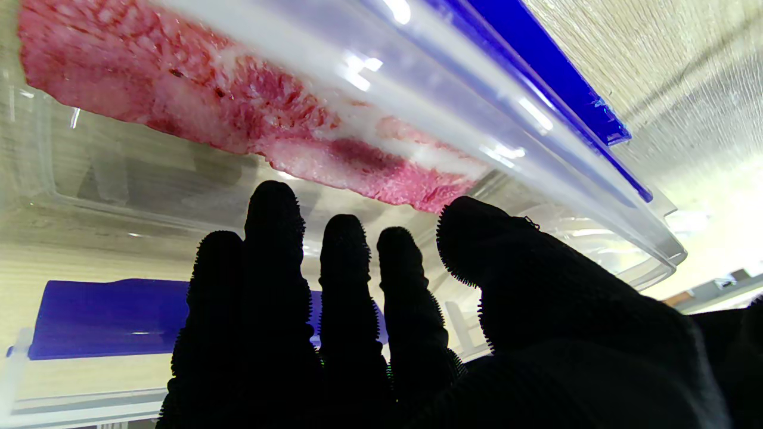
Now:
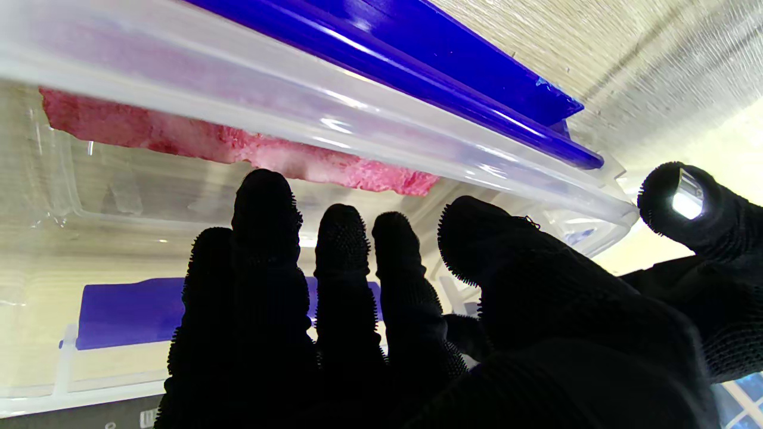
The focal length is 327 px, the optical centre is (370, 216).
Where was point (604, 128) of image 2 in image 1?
[629, 160]
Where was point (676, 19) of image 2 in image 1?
[724, 52]
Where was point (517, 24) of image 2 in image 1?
[573, 35]
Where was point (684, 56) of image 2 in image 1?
[721, 93]
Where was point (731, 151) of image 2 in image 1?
[736, 195]
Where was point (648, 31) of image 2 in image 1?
[695, 61]
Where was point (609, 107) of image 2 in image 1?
[639, 138]
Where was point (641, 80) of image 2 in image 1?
[675, 113]
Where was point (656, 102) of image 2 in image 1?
[683, 138]
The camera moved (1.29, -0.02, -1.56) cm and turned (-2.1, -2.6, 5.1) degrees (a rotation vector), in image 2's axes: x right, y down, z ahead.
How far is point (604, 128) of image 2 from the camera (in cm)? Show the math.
Match in image 1: (629, 160)
Lens distortion: small
Corrected for the turn = (629, 160) rotated by (2.1, 2.6, -5.1) degrees = (649, 121)
Parallax in x = 649 - 604 = 45 px
Pixels from centre = 649 - 370 = 279 px
Depth = (focal length * move right - pixels from centre * move ahead) / parallax = (327 * 1.29 - 279 * (-1.56)) / 45 = (421.83 - (-435.24)) / 45 = 857.07 / 45 = 19.0 cm
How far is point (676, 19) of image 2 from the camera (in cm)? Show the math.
Match in image 1: (724, 52)
Lens distortion: too large to triangulate
Depth by eye: about 13.7 cm
